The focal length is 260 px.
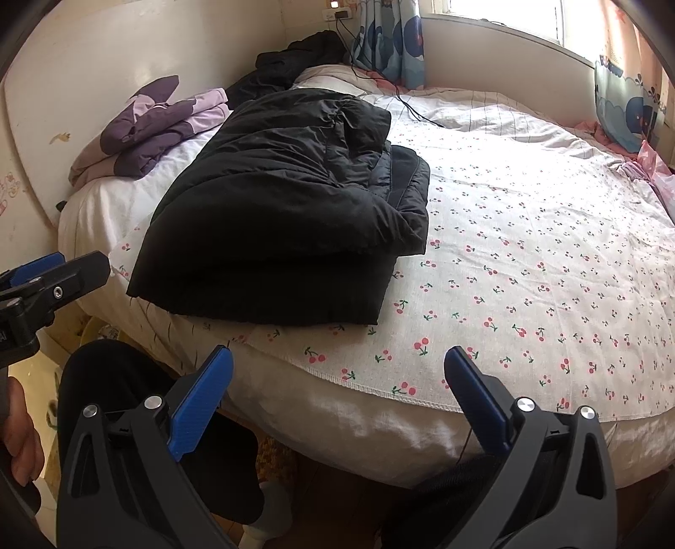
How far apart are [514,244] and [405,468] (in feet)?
1.03

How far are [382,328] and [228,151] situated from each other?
0.23 m

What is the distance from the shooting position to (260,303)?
215 mm

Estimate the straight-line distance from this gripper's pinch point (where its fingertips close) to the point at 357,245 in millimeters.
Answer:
89

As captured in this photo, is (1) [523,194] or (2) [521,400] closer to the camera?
(2) [521,400]

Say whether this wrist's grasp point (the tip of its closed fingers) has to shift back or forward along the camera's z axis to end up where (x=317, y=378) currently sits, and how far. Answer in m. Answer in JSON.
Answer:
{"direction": "forward", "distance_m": 0.078}

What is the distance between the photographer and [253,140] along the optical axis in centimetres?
23.4

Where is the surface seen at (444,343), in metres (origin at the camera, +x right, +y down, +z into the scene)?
(0.096, 0.061, 0.211)

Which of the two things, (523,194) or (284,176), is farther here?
(523,194)

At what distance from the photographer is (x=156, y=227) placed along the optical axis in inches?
7.48

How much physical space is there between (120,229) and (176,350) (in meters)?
0.23

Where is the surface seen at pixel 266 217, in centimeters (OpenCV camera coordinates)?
(-4.8, -3.9, 17.2)

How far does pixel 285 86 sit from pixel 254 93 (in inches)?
5.60

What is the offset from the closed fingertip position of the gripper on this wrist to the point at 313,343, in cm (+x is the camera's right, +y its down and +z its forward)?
(-2.1, 2.5, 9.5)

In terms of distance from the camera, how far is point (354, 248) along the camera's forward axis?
0.20 m

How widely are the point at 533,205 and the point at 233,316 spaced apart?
0.50 metres

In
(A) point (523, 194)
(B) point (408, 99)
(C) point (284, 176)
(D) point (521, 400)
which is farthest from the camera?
(B) point (408, 99)

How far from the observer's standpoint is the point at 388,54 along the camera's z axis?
80.9cm

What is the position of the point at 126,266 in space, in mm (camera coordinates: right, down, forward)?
(-308, -11, 291)

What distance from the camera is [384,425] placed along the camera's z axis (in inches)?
7.21

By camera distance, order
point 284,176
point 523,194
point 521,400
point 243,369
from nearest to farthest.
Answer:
1. point 521,400
2. point 284,176
3. point 243,369
4. point 523,194

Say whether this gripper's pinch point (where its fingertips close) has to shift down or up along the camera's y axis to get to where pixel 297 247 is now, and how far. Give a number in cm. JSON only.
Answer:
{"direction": "up", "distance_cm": 5.6}

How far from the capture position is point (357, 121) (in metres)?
0.26

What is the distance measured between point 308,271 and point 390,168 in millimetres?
181

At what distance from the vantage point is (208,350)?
0.811 ft

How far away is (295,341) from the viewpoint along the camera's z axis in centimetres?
22.6

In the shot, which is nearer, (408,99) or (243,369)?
(243,369)
